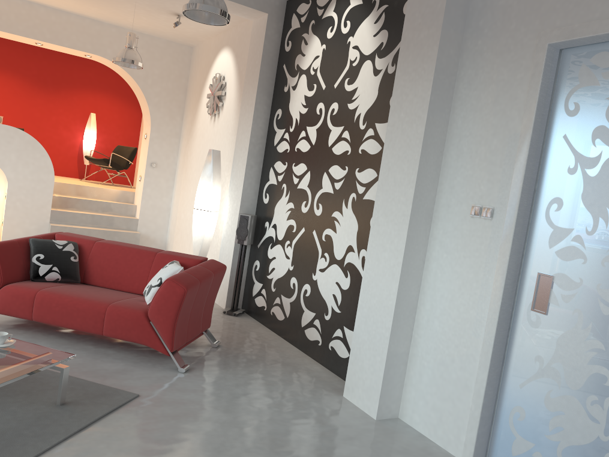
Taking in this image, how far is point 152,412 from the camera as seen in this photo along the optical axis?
3222 millimetres

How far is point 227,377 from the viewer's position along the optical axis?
13.0ft

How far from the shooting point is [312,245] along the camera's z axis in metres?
4.91

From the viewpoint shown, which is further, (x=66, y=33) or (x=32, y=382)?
(x=66, y=33)

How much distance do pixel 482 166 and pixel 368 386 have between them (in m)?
1.68

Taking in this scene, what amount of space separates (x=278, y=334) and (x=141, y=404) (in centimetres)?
214

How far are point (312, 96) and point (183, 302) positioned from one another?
2.43 metres

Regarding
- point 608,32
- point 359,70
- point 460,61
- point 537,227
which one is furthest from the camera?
point 359,70

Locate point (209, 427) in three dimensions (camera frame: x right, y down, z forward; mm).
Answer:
(-560, 1173, 3144)

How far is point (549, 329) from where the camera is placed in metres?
2.90

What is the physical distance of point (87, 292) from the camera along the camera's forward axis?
4257mm

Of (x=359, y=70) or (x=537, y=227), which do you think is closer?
(x=537, y=227)

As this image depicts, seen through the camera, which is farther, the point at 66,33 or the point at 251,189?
the point at 66,33

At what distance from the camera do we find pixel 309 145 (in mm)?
5137

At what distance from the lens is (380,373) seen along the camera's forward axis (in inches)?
143

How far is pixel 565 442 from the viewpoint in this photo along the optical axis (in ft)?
9.06

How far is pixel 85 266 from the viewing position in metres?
4.69

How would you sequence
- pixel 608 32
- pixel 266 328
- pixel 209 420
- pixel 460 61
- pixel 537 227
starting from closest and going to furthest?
pixel 608 32 → pixel 537 227 → pixel 209 420 → pixel 460 61 → pixel 266 328

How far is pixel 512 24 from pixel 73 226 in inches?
273

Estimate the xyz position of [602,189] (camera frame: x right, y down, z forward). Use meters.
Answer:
(1.53, -0.20, 2.72)

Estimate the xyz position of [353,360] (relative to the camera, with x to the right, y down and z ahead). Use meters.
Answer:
(0.36, 0.96, 3.89)

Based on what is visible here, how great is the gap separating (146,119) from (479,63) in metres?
6.56

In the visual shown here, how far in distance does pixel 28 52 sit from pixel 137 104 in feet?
7.19
